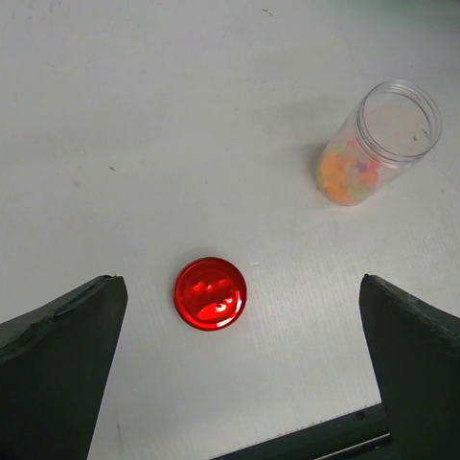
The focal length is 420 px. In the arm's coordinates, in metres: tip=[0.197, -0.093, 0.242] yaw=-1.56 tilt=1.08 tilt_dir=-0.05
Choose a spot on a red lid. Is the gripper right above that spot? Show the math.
Red lid: pixel (212, 287)
Going straight down, the gripper lands at: (212, 302)
Gap right in the image ~ -0.001 m
Gap up in the image ~ 0.014 m
Image right, in the arm's axes = (cos(yaw), sin(yaw)) = (cos(-1.56), sin(-1.56)) = (0.011, -1.000)
Image up, in the arm's axes = (-sin(yaw), cos(yaw)) = (1.000, 0.011)
Move = gap right * image right + gap up * image up = -0.001 * (0.011, -1.000) + 0.014 * (1.000, 0.011) = (0.014, 0.001) m
Goal = tip + move = (0.197, -0.093) + (0.014, 0.001) = (0.211, -0.092) m
Length of the move = sqrt(0.014**2 + 0.001**2) = 0.014 m
Lined up (within 0.02 m)? 0.014 < 0.02, so yes
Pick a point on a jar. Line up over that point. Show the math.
Jar: pixel (389, 131)
Going straight down, the gripper lands at: (212, 302)
Gap right in the image ~ 0.121 m
Gap up in the image ~ 0.121 m
Image right, in the arm's axes = (cos(yaw), sin(yaw)) = (cos(-1.56), sin(-1.56)) = (0.011, -1.000)
Image up, in the arm's axes = (-sin(yaw), cos(yaw)) = (1.000, 0.011)
Move = gap right * image right + gap up * image up = 0.121 * (0.011, -1.000) + 0.121 * (1.000, 0.011) = (0.122, -0.120) m
Goal = tip + move = (0.197, -0.093) + (0.122, -0.120) = (0.319, -0.213) m
Length of the move = sqrt(0.122**2 + (-0.120)**2) = 0.171 m
Lined up before the move (within 0.02 m)? 0.171 >= 0.02, so no
